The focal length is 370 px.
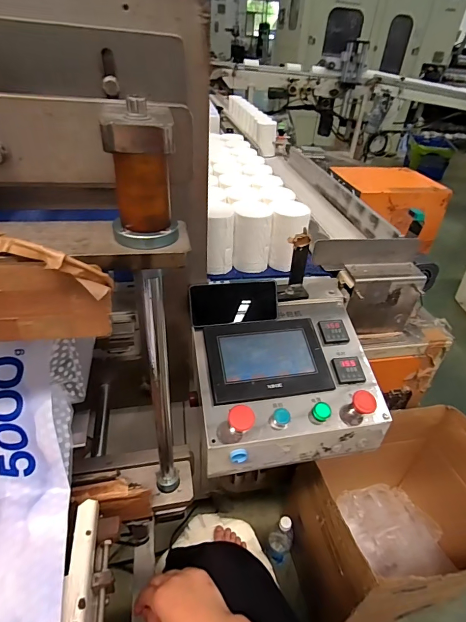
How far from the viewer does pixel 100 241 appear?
303 millimetres

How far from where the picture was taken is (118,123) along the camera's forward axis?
0.250m

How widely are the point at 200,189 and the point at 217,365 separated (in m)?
0.284

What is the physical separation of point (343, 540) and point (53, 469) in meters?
0.652

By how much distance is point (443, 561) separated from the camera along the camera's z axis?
3.646ft

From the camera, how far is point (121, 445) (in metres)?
0.838

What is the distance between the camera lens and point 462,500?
104.8 cm

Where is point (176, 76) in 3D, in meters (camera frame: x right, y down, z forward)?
(-0.071, -0.295, 0.471)

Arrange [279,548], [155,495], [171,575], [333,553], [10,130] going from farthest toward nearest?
[279,548]
[333,553]
[155,495]
[171,575]
[10,130]

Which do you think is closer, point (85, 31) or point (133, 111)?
point (133, 111)

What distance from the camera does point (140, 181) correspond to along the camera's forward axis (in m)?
0.280

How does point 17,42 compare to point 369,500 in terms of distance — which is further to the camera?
point 369,500

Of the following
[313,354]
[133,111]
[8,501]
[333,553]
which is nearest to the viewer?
[133,111]

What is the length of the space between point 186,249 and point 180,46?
1.027ft

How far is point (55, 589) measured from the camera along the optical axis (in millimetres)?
346

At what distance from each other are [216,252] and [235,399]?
31.6cm

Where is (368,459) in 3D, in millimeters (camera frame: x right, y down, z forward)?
(479, 524, 1271)

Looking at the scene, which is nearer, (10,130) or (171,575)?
(10,130)

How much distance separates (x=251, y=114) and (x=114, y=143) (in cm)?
165.5

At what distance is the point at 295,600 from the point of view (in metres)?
1.061

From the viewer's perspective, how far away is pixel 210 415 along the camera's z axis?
57.3cm

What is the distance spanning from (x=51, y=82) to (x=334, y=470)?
132.7 cm

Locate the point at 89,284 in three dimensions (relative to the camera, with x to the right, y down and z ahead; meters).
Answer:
(-0.108, -0.020, 0.281)
